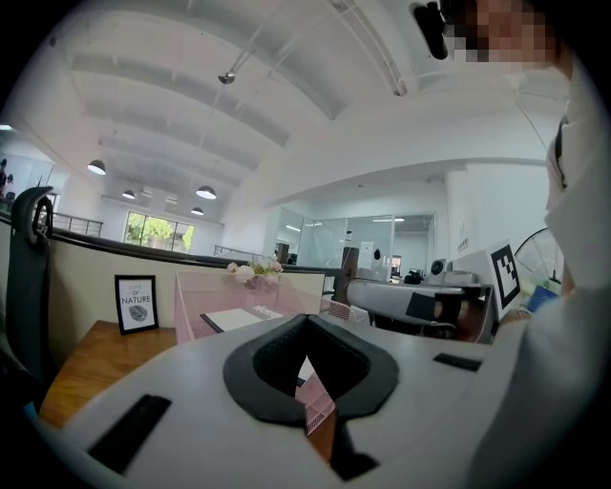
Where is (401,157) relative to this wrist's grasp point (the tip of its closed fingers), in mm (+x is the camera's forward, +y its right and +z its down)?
(1152, 1017, -993)

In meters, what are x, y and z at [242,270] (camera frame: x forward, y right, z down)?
(0.479, -0.228, 0.096)

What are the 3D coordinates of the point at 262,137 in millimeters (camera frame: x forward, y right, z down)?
(2835, -1039, -2484)

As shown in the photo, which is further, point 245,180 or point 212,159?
point 245,180

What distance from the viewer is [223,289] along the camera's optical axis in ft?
1.139

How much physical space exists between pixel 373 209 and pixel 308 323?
375.6cm

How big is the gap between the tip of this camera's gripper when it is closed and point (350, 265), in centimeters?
157.6

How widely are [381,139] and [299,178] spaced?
1440mm

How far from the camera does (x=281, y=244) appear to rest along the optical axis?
2578mm

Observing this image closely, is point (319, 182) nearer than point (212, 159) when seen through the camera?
Yes

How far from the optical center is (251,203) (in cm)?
363.8

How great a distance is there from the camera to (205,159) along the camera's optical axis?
329.7cm

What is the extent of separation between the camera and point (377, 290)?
10.9 centimetres

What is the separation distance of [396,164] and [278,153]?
284.1 cm

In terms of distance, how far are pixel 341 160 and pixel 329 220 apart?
2.450 metres

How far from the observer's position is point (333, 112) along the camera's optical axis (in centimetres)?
199.8

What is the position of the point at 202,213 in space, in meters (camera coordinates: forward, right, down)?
(4.897, -4.073, -1.186)

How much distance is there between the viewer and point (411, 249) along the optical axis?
3.415 meters

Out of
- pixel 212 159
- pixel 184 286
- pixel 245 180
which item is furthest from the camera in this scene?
pixel 245 180

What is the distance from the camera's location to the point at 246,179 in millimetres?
4251

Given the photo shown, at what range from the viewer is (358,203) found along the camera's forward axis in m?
3.635

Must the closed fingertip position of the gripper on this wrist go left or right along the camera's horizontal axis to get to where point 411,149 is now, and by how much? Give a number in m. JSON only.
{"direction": "right", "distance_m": 1.115}

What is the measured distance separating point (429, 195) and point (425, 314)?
3.671 meters

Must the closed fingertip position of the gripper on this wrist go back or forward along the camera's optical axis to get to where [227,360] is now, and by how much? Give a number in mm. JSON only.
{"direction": "back", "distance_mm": 62}

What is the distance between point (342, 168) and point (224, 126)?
9.398ft

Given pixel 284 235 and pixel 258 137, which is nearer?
pixel 258 137

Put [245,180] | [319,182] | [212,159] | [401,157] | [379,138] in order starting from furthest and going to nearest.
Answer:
[245,180] > [212,159] > [319,182] > [379,138] > [401,157]
